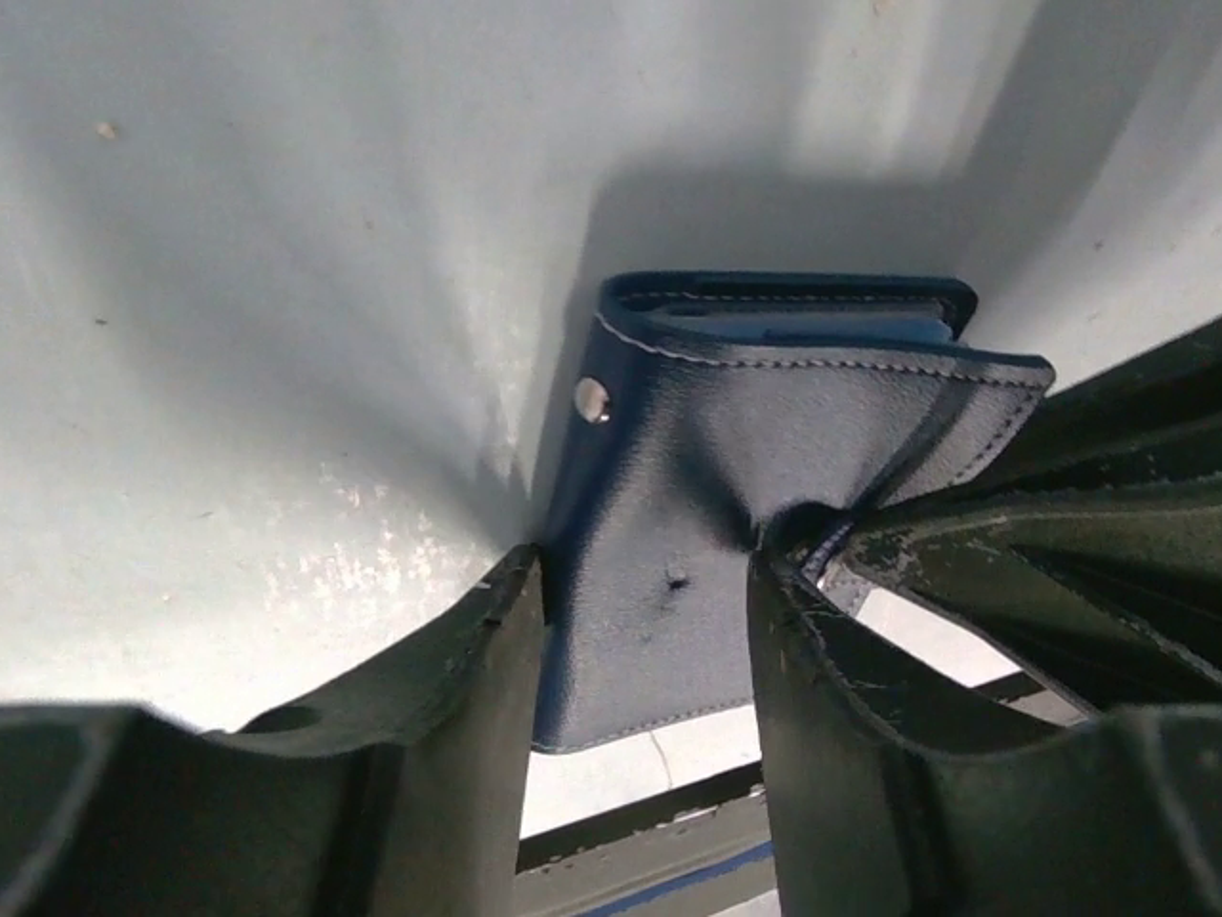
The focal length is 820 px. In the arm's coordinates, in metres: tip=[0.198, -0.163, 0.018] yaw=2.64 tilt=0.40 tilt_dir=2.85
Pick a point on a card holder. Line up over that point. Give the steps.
Card holder: at (739, 421)
Spot straight below the gripper: (649, 564)
Offset right in the image: about 0.013 m
Offset up in the image: about 0.035 m
Image right, in the arm's axes = (cos(yaw), sin(yaw)) = (cos(2.64), sin(2.64)) = (-0.877, 0.481)
Image up, in the arm's axes = (-sin(yaw), cos(yaw)) = (-0.481, -0.877)
Move = offset right * image right + offset up * image up = 0.013 * (-0.877, 0.481) + 0.035 * (-0.481, -0.877) = (-0.028, -0.024) m
Goal = tip + move = (0.198, -0.163) + (-0.028, -0.024) = (0.170, -0.187) m
Distance to move = sqrt((-0.028)^2 + (-0.024)^2) = 0.037 m
Lined up before moving (within 0.02 m)? 0.037 >= 0.02, so no
